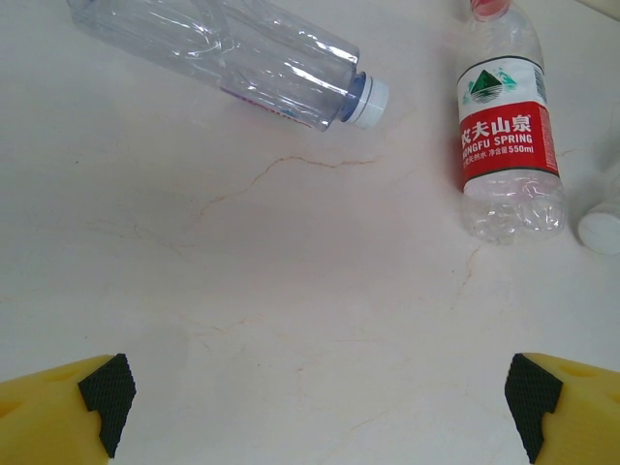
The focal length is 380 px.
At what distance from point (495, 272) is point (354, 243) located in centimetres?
11.9

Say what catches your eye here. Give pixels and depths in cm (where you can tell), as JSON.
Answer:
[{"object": "clear bottle", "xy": [243, 58]}, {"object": "red-labelled bottle", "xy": [509, 145], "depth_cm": 25.4}]

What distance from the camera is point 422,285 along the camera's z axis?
0.845ft

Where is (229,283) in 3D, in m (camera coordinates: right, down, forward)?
(-0.045, 0.029, 0.211)

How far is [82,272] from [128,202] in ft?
0.138

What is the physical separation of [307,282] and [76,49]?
7.46 inches

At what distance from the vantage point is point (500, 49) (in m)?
0.281

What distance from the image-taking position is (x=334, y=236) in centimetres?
24.3

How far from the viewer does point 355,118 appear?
0.241 metres

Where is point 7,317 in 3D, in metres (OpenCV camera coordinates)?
(-0.138, 0.039, 0.171)

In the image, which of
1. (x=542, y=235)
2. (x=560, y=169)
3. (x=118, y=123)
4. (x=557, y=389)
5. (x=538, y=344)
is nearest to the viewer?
(x=557, y=389)

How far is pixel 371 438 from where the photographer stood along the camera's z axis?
0.708ft

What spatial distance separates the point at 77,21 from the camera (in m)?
0.221

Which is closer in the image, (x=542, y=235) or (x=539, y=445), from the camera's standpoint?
(x=539, y=445)

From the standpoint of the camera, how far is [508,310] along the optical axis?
278 mm

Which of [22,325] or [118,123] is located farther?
[118,123]

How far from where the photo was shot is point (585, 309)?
12.12 inches

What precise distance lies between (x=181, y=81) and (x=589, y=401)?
0.804 feet
